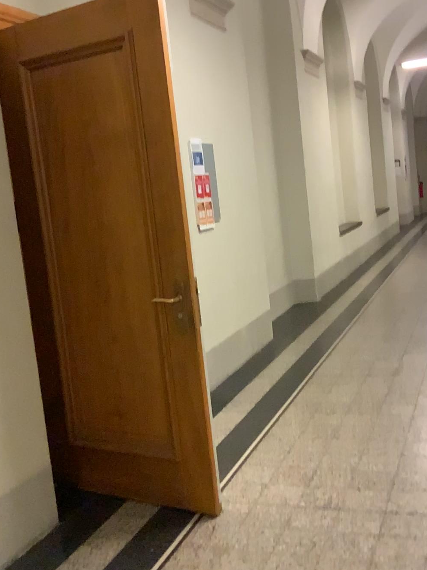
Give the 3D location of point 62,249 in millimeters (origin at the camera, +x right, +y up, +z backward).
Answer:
(-757, 180, -3466)

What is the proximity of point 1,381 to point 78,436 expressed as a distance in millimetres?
803

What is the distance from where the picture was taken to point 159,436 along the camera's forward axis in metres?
3.31

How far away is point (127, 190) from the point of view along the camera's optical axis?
3144 millimetres

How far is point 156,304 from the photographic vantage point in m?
3.15

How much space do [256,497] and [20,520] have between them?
3.45ft

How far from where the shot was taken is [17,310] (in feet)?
10.1

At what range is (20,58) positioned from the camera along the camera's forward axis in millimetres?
3372

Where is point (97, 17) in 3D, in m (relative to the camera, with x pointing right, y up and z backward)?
(-0.52, 1.21, -3.05)

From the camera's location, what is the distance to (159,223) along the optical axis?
120 inches

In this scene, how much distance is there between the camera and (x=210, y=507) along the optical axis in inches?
125

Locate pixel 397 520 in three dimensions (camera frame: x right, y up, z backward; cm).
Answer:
(77, -98, -288)

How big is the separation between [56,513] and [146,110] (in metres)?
1.92

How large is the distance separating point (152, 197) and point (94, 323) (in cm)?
76

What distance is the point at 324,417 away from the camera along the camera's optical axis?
416cm

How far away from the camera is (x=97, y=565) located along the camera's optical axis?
283 centimetres
